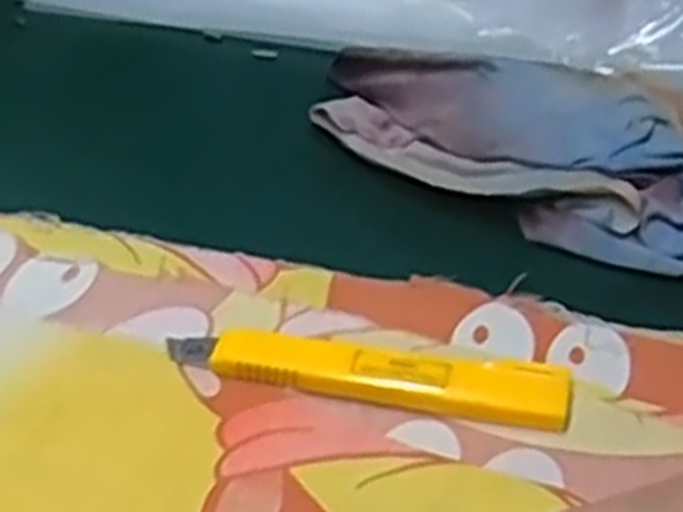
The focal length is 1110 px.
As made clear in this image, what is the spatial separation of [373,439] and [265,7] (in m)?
0.261

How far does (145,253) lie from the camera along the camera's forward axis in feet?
1.326

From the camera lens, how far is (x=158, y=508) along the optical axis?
321 millimetres

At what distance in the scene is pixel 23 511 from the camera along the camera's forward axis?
1.050ft

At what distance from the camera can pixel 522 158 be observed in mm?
420

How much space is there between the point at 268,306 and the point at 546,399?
0.337 feet

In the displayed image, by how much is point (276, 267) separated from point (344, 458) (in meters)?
0.085

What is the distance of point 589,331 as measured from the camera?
1.214 feet

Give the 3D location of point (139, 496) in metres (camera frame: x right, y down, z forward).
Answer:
(-0.057, 0.069, 0.324)

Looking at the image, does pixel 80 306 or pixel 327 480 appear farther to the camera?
pixel 80 306

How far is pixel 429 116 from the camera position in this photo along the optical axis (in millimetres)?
458

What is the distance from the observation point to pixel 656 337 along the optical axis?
0.369 metres

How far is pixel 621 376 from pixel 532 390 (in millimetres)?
35

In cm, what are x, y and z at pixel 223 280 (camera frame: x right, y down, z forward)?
(-4.0, 0.9, 39.4)

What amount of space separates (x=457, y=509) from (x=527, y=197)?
0.132m

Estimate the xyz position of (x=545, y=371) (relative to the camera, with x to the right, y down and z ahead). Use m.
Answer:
(0.064, 0.036, 0.345)

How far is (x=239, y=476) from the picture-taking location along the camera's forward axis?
33.0 centimetres

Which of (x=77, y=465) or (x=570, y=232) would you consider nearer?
(x=77, y=465)

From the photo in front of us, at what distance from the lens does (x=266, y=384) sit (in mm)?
355

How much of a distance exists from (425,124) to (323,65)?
6.2 centimetres
